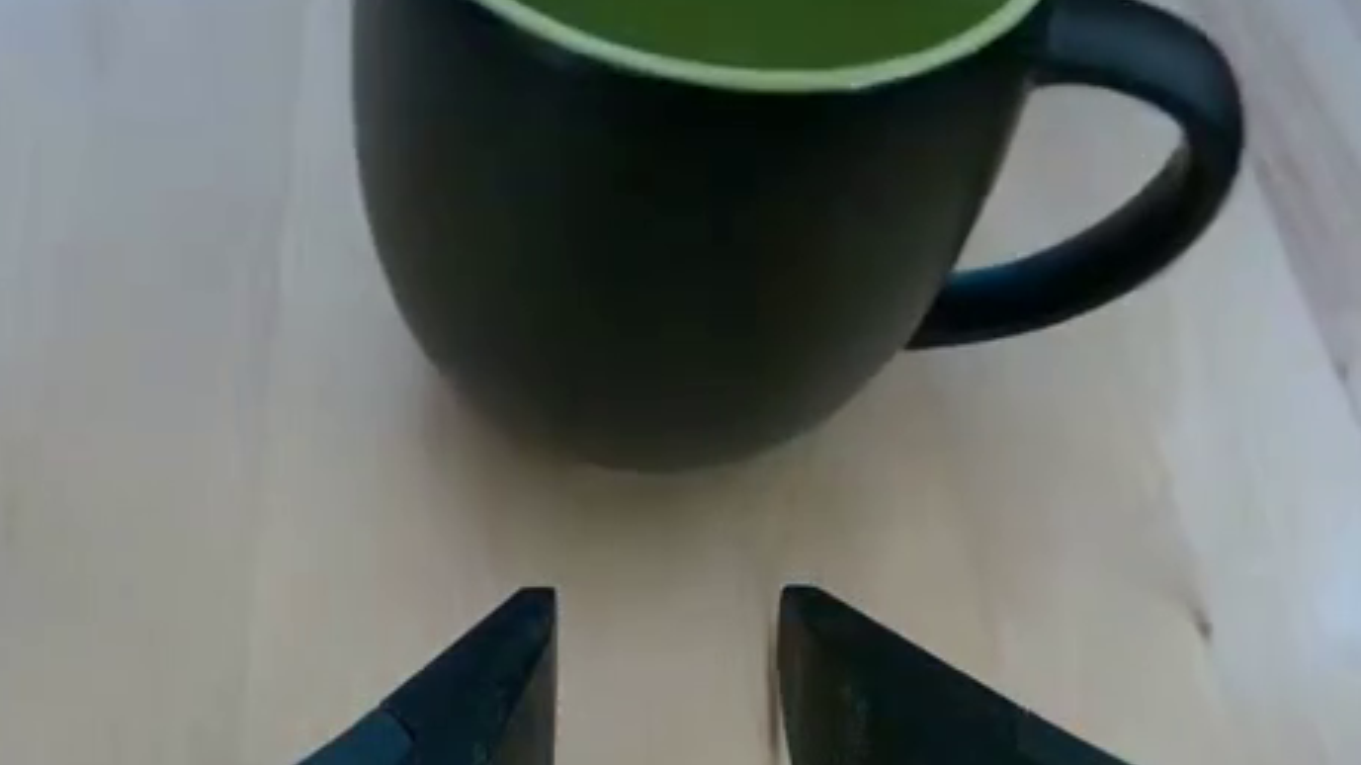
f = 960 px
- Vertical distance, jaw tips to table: 71 mm
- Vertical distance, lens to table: 178 mm
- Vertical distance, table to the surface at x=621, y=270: 78 mm
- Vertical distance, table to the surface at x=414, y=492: 0 mm
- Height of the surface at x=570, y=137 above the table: 95 mm
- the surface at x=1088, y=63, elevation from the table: 87 mm
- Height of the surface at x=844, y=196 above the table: 90 mm
